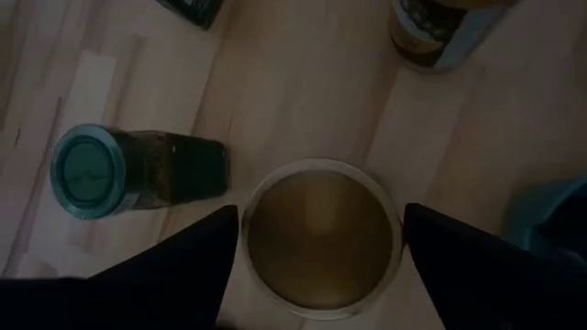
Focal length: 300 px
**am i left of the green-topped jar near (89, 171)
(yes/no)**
no

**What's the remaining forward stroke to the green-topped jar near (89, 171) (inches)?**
1.2 inches

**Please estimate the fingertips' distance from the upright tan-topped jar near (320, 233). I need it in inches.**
0.2 inches

